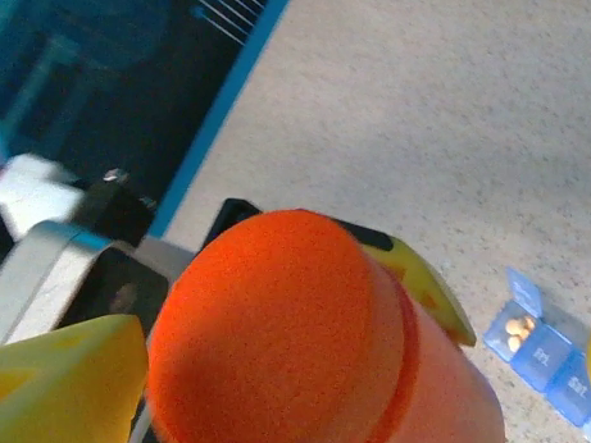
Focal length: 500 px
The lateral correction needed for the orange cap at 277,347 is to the left.
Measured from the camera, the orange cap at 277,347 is 8.3 centimeters away.
